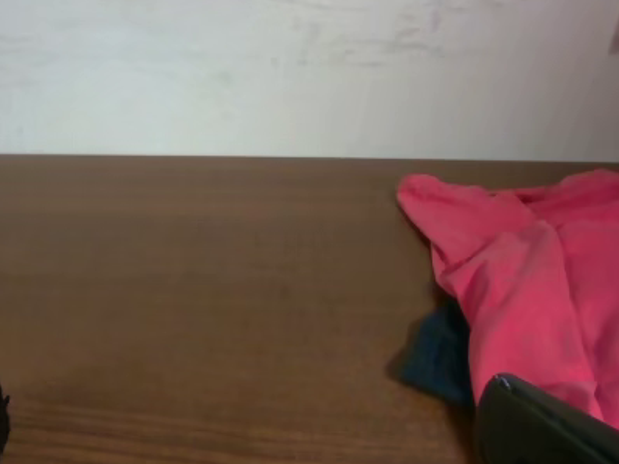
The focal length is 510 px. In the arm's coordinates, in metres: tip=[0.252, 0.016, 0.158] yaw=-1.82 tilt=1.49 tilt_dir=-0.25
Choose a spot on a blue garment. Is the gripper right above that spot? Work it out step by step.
Blue garment: pixel (437, 357)
Going straight down, the gripper lands: below the image
Gap right in the image ≈ 0.122 m
Gap up in the image ≈ 0.176 m
Image right, in the arm's axes = (cos(yaw), sin(yaw)) = (cos(-1.82), sin(-1.82)) = (-0.247, -0.969)
Image up, in the arm's axes = (-sin(yaw), cos(yaw)) = (0.969, -0.247)
Move = gap right × image right + gap up × image up = 0.122 × (-0.247, -0.969) + 0.176 × (0.969, -0.247) = (0.140, -0.162) m
Goal = tip + move = (0.252, 0.016) + (0.140, -0.162) = (0.392, -0.146) m
Distance to move = √(0.140² + (-0.162)²) = 0.214 m
Lined up (within 0.02 m)? 0.214 ≥ 0.02, so no
